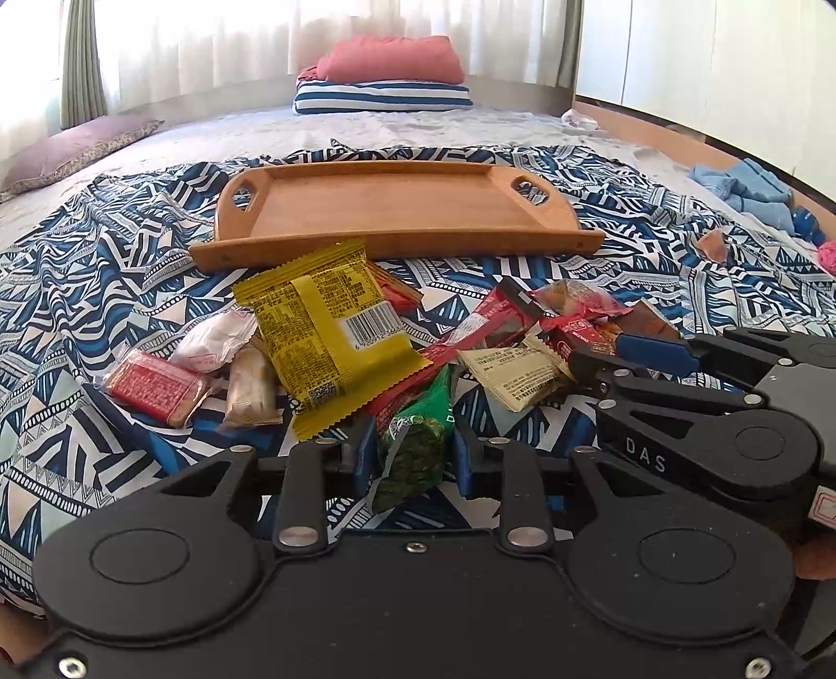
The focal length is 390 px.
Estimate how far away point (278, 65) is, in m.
1.324
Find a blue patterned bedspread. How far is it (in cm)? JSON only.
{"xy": [105, 274], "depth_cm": 24.4}
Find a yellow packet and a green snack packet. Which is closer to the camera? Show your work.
Yellow packet: at (338, 342), depth ≈ 18.0 cm
Green snack packet: at (413, 442), depth ≈ 12.4 cm
Depths: 12.4 < 18.0
Closer: green snack packet
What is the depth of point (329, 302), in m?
0.189
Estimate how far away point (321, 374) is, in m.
0.172
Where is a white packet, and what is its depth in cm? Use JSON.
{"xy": [210, 345], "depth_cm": 18.9}
